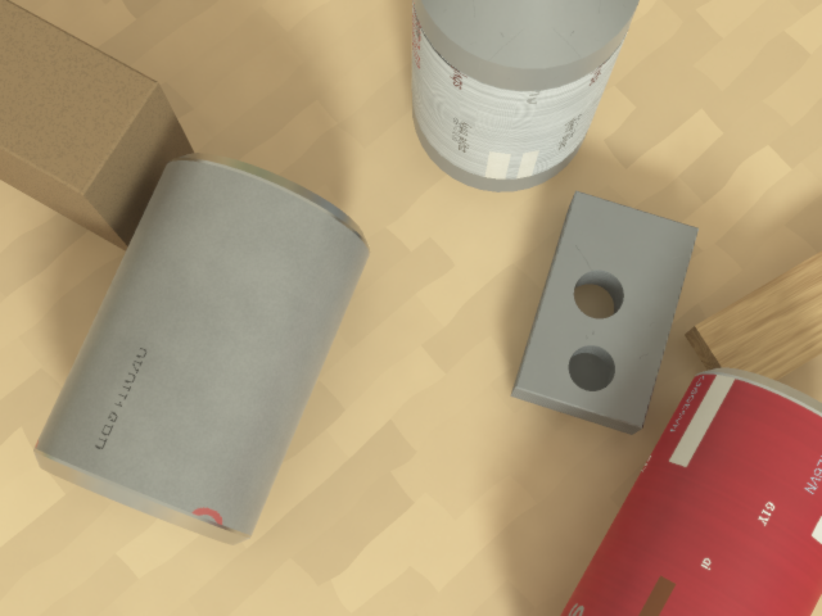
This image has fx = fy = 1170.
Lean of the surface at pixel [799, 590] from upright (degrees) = 51
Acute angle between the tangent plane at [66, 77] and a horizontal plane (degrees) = 0
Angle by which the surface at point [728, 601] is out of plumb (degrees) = 86
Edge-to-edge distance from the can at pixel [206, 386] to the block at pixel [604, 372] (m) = 0.06
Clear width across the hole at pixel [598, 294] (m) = 0.02
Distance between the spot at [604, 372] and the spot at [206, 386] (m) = 0.15
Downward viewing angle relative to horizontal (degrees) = 77
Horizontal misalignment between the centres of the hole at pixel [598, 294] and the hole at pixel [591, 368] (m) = 0.03
